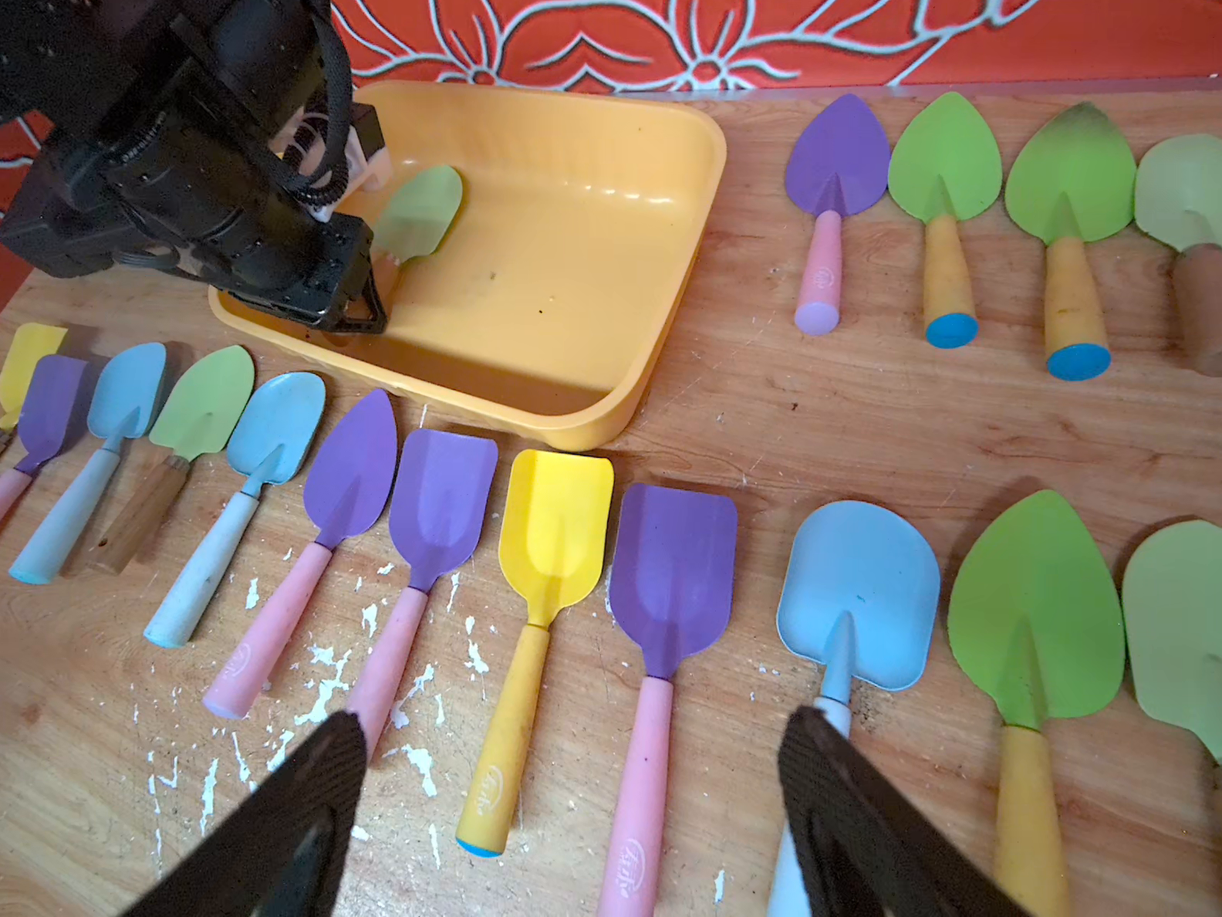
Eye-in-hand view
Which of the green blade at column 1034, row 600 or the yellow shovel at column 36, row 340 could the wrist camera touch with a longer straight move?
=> The yellow shovel
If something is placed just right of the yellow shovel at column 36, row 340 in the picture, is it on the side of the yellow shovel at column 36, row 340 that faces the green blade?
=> Yes
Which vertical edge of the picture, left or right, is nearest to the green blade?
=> Right
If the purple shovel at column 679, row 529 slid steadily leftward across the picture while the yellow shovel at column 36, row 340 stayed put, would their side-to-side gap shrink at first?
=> Yes
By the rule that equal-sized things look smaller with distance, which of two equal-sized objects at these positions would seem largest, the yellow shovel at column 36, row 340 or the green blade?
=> The green blade
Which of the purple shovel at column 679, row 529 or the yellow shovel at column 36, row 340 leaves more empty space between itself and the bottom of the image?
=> The yellow shovel
